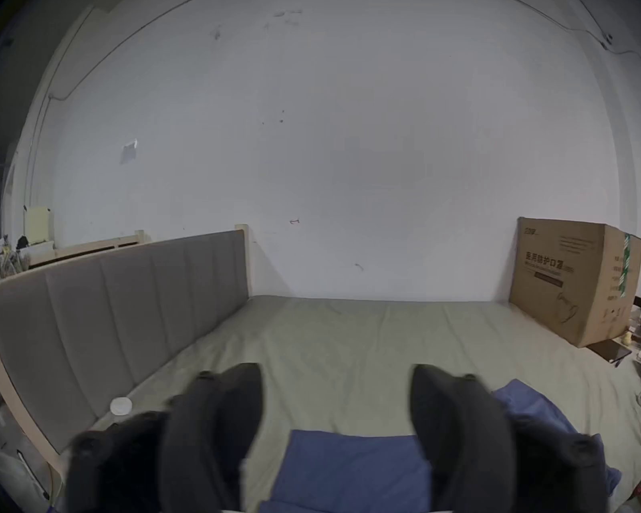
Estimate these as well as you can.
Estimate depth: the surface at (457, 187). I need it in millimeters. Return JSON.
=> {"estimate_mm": 996}
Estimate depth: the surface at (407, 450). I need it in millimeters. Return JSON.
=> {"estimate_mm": 292}
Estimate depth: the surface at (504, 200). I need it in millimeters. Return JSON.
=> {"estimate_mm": 955}
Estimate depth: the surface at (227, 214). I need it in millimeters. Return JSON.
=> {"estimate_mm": 1196}
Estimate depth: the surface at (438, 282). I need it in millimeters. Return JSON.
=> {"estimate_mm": 1089}
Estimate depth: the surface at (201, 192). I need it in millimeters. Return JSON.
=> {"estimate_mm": 1196}
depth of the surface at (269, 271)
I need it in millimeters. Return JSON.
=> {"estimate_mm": 1215}
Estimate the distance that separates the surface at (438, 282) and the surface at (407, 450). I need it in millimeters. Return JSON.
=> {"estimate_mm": 949}
